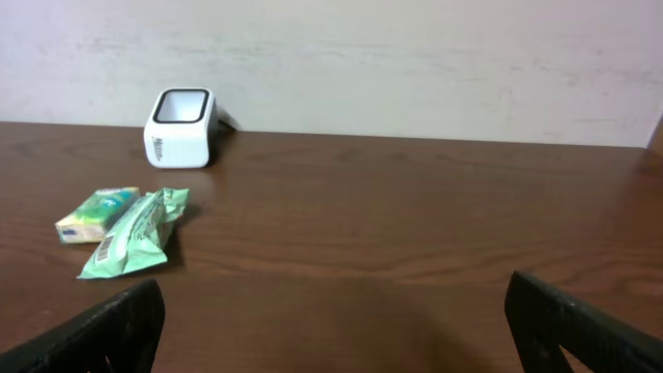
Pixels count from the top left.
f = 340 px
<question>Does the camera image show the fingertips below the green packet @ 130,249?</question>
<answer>Yes.</answer>
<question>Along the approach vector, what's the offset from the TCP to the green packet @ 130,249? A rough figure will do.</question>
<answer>17 centimetres forward.</answer>
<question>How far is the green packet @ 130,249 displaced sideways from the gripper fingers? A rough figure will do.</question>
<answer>I'd say 18 centimetres left.</answer>
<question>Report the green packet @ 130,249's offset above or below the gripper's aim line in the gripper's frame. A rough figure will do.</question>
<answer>Go 10 centimetres down.</answer>
